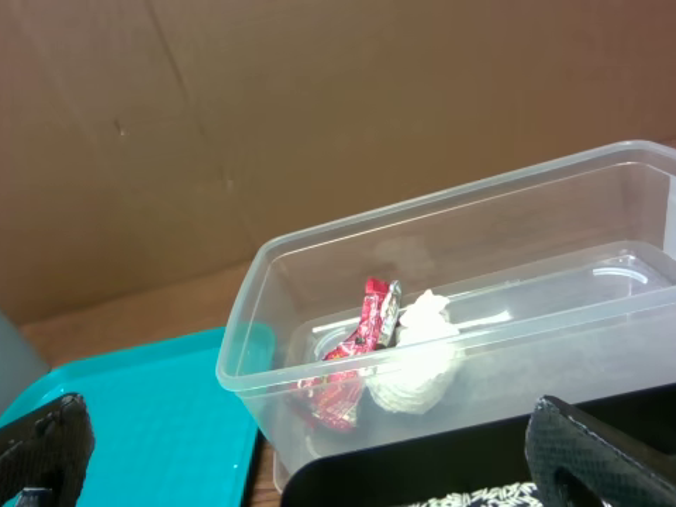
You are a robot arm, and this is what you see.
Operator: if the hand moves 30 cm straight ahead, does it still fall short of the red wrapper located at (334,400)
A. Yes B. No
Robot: B.
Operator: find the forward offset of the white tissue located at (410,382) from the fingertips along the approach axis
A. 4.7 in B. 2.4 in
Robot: A.
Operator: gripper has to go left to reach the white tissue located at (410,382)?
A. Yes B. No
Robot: B.
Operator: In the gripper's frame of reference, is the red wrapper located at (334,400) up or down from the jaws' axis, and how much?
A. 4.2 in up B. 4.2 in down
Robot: B.
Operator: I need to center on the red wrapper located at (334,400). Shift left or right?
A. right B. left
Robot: A.
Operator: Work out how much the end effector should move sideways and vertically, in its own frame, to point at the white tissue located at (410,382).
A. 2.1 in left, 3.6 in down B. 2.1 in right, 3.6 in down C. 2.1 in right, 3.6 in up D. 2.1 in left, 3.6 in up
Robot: B.
